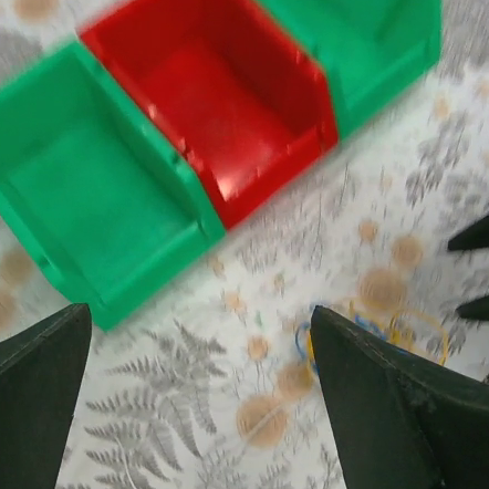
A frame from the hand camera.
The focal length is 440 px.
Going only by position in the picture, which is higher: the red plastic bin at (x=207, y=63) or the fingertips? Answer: the red plastic bin at (x=207, y=63)
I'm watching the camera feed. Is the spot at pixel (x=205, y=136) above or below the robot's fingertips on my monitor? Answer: above
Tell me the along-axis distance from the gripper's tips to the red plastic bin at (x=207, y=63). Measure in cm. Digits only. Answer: 32
